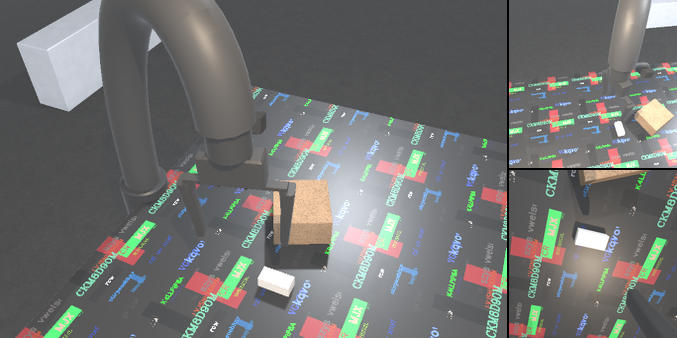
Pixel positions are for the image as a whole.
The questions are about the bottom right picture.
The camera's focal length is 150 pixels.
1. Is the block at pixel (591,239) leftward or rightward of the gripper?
From what I can see, right.
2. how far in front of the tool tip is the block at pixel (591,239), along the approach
11.4 centimeters forward.
